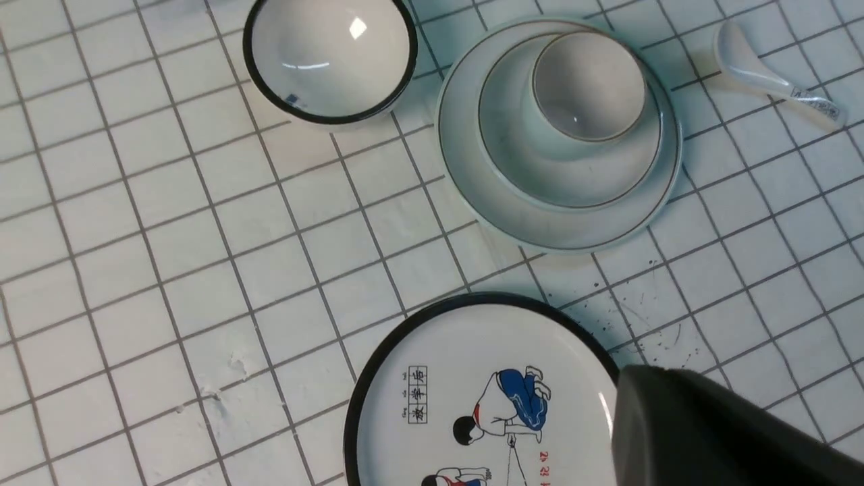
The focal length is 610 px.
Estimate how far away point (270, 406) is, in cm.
39.8
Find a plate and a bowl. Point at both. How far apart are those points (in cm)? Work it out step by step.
Plate: pixel (481, 407), depth ≈ 40.6 cm
Bowl: pixel (328, 48), depth ≈ 43.2 cm
Difference across the image ≈ 27.0 cm
Depth difference = 43.2 - 40.6 = 2.6 cm
Total distance = √(difference across the image² + depth difference²) = √(27.0² + 2.6²) = 27.1 cm
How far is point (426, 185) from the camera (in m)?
0.442
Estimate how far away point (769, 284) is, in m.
0.453
